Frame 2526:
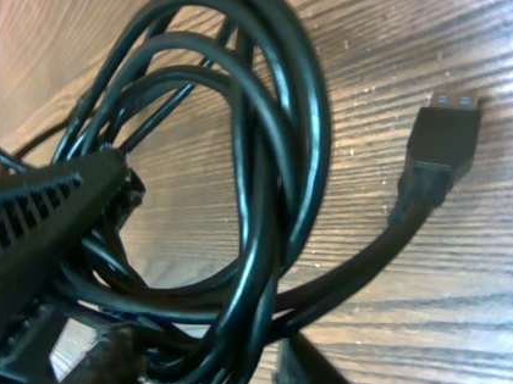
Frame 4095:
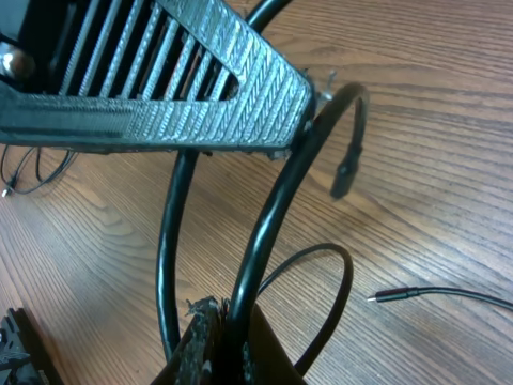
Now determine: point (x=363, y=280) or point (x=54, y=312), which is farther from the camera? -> Between point (x=54, y=312) and point (x=363, y=280), the one that lies farther from the camera is point (x=54, y=312).
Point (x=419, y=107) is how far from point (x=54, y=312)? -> Taking depth into account, point (x=54, y=312) and point (x=419, y=107) are 19.8 in apart.
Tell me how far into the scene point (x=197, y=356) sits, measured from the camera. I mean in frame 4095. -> From where the picture was taken, point (x=197, y=356) is about 2.5 in away.
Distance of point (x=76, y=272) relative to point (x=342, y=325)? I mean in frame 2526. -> Measured point to point, point (x=342, y=325) and point (x=76, y=272) are 5.2 in apart.
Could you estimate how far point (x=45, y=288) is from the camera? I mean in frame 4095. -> Relative to the camera, point (x=45, y=288) sits at a depth of 19.0 in.
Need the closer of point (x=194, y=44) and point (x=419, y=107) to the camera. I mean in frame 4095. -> Measured from the camera, the closer of point (x=194, y=44) and point (x=419, y=107) is point (x=194, y=44).
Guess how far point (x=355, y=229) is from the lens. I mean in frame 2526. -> The camera sees point (x=355, y=229) at a depth of 7.1 in.
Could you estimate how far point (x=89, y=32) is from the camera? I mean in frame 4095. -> In camera coordinates, point (x=89, y=32) has a depth of 3.0 in.
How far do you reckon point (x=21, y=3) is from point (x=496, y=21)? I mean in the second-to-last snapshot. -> Measured in 3D, the distance from point (x=21, y=3) to point (x=496, y=21) is 15.7 in.
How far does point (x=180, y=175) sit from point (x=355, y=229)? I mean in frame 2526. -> The direct distance between point (x=355, y=229) and point (x=180, y=175) works out to 4.9 in.
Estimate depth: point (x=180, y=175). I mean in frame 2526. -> The z-distance from the camera to point (x=180, y=175) is 10.1 in.
